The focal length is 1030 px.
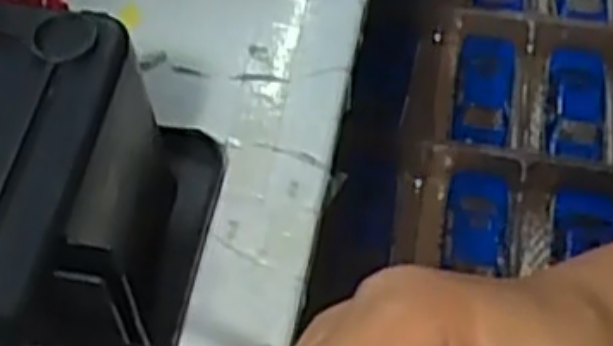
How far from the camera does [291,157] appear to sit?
391 mm

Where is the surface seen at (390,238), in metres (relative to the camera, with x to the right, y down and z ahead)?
(0.066, 0.052, 0.823)

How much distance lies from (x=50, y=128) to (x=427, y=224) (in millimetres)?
587

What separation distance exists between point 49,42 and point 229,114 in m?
0.111

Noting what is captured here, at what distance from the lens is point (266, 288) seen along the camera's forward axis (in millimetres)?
358

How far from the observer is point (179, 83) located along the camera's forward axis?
41.1cm

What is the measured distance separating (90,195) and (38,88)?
0.112ft

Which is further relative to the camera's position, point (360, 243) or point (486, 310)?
point (360, 243)

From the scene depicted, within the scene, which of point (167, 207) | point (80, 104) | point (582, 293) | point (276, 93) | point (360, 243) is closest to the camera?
point (582, 293)

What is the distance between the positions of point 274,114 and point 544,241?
47.1 centimetres

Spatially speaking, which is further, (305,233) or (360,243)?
(360,243)

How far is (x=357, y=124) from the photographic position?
82.3cm

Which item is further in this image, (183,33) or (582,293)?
(183,33)

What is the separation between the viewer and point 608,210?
2.674 feet

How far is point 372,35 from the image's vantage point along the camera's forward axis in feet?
2.834

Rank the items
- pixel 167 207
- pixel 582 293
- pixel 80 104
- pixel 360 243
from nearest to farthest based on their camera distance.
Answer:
1. pixel 582 293
2. pixel 80 104
3. pixel 167 207
4. pixel 360 243

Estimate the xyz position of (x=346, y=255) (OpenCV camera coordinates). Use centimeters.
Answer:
(3.1, 6.3, 79.5)

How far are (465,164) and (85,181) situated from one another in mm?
574

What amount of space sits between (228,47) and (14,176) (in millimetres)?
161

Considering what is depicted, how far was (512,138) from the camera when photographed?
878 millimetres

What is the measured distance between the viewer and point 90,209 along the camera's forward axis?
0.289 m

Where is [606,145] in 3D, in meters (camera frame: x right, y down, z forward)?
(0.259, -0.024, 0.890)

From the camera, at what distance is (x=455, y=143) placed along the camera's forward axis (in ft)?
2.753
